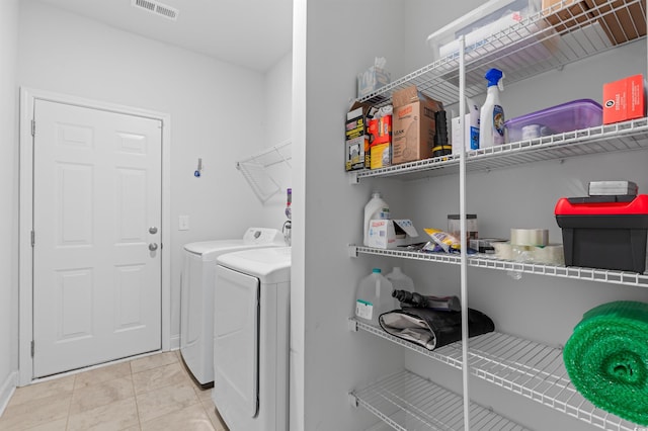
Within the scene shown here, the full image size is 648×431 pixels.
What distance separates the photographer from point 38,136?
232 cm

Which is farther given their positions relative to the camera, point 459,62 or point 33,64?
point 33,64

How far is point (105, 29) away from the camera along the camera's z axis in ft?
8.43

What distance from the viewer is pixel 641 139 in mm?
926

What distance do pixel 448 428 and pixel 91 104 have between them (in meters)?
3.19

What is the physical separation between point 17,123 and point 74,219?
0.76 metres

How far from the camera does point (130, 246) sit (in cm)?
265

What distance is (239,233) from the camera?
3.22 meters

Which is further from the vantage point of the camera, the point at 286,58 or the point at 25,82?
the point at 286,58

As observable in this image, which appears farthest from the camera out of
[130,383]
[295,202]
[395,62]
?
[130,383]

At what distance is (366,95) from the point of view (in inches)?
56.6

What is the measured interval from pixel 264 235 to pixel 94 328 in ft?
4.98

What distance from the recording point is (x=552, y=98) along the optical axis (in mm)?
1190

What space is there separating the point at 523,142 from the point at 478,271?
2.29 ft

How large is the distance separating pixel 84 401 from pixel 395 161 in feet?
8.07

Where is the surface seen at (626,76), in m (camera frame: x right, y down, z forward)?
(0.99, -0.46, 1.03)

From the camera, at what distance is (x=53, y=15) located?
93.6 inches

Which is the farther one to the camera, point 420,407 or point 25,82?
point 25,82

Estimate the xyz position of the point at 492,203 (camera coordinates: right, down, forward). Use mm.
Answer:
(732, -51, 1361)

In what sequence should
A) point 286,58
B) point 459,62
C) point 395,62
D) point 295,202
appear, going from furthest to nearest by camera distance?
point 286,58 > point 395,62 > point 295,202 > point 459,62

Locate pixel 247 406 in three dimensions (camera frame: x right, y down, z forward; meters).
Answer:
(-0.36, 0.90, 1.48)

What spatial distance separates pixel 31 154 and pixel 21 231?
56 centimetres

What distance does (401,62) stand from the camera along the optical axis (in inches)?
67.2
